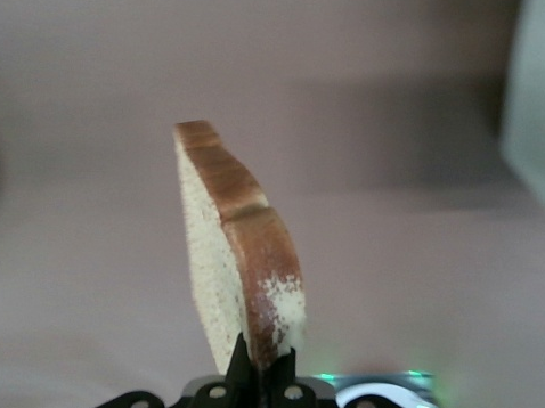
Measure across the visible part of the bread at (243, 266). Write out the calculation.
Real span ≈ 8.0 cm
Endpoints: (226, 151), (260, 370)
Apparent span = √((260 − 226)² + (370 − 151)²) = 222 px
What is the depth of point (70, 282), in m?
0.567
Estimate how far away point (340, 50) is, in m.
0.408
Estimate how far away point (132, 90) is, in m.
0.429
